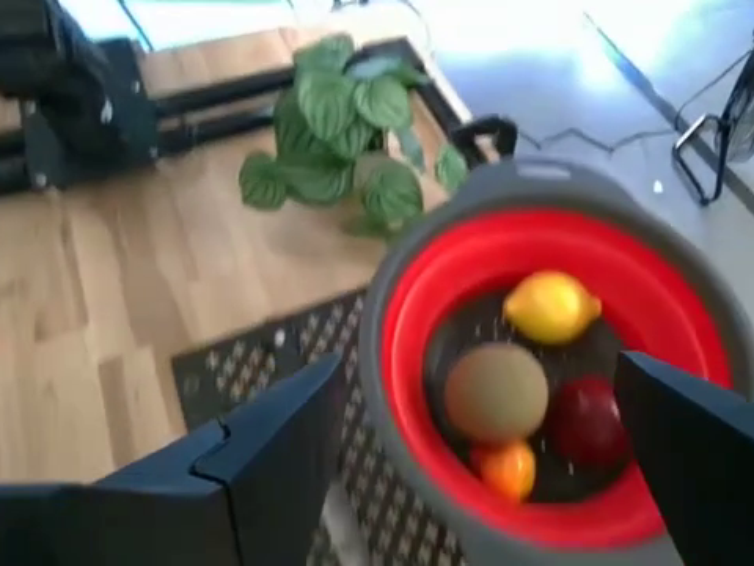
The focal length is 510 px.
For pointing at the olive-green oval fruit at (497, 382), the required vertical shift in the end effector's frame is down.
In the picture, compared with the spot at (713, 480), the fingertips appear higher.
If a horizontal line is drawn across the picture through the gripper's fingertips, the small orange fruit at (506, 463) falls below it.
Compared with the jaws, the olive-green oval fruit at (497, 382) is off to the right.
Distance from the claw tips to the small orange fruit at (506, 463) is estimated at 162 millimeters.
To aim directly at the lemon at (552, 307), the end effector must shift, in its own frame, down.
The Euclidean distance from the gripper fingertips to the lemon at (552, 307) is 199 millimeters.
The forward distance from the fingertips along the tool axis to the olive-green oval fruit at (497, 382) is 123 millimeters.
